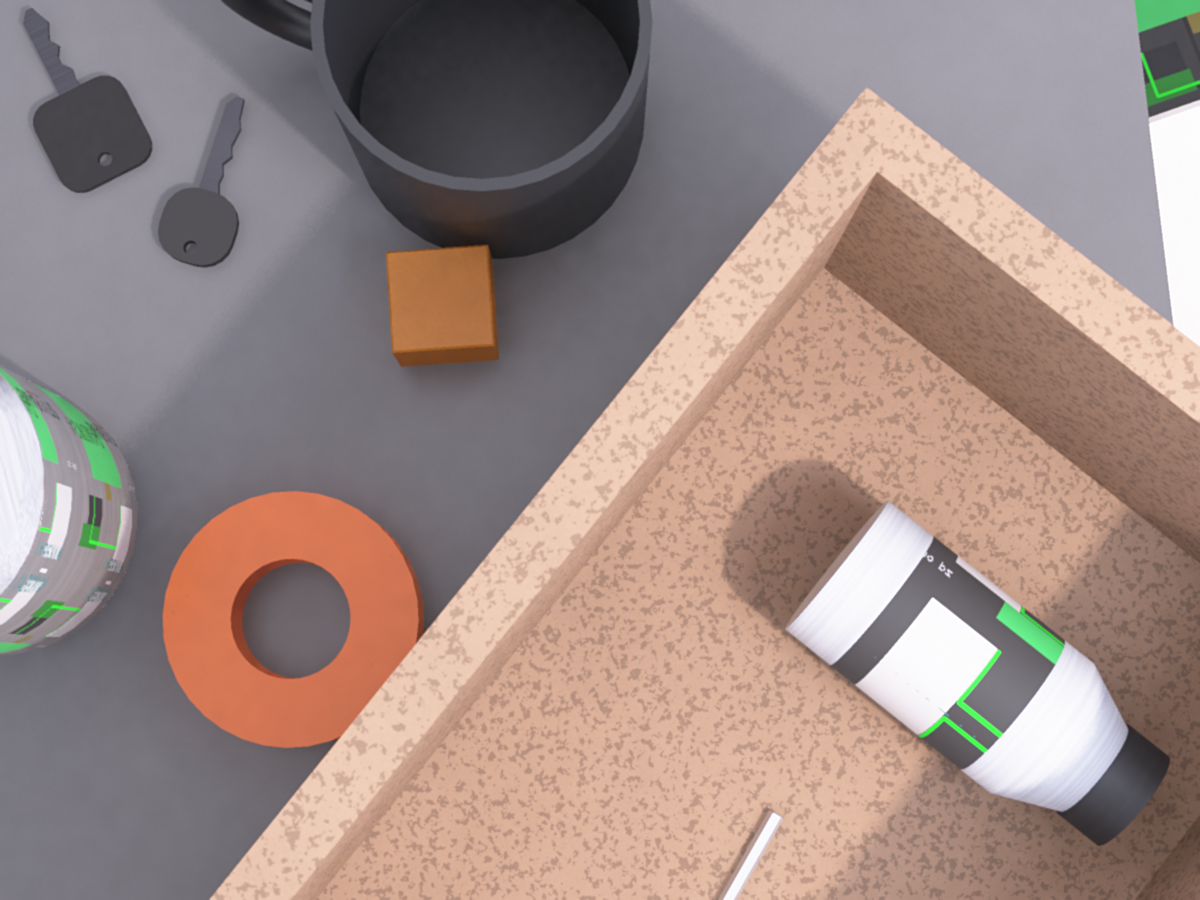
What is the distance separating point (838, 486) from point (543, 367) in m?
0.09

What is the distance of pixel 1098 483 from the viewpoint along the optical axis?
0.60 m

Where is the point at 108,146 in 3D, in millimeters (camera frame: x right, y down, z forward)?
(-138, -85, 611)

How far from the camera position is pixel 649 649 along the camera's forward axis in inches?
23.49

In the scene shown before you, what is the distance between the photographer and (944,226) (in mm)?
491

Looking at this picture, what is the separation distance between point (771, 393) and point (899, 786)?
0.11 metres

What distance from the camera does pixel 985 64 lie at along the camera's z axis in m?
0.62

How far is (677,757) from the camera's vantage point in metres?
0.59

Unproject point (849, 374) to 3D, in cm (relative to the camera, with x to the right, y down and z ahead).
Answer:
(6.9, -2.1, 60.4)

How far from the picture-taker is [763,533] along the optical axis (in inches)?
23.62

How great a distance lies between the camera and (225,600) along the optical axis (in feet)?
1.91

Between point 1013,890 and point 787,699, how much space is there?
79mm

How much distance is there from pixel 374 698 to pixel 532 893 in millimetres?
132

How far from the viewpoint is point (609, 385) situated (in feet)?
1.99
